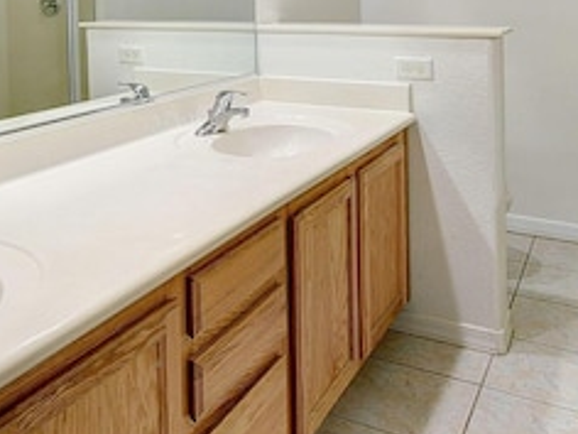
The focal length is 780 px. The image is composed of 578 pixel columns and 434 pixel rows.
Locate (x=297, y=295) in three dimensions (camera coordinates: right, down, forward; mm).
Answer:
(13, 169, 1754)

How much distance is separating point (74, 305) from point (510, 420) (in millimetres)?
1659

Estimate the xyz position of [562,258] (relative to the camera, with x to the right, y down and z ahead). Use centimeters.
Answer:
(120, 17, 364)

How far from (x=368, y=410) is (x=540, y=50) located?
2128 mm

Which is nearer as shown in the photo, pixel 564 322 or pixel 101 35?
pixel 101 35

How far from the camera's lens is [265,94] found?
2.84 metres

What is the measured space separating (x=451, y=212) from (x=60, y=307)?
189cm

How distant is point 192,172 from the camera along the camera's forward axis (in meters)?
1.77

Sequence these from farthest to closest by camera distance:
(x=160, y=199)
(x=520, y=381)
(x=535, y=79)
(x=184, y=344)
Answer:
(x=535, y=79), (x=520, y=381), (x=160, y=199), (x=184, y=344)

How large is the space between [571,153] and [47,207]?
2.92m

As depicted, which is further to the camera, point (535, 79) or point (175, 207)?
point (535, 79)

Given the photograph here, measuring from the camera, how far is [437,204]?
2702 mm

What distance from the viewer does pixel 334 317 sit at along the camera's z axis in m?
2.01

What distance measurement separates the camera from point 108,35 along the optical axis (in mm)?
2092

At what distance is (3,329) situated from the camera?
931mm

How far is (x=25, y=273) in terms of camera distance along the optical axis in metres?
1.12

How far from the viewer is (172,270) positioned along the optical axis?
119cm

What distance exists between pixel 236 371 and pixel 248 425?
0.13 metres

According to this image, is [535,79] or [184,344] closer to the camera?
[184,344]

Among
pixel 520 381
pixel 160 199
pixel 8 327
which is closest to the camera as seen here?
pixel 8 327

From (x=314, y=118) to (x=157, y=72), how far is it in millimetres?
526

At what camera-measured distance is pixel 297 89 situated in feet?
9.13

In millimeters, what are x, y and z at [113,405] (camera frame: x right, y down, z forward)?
(-249, 262, 1099)
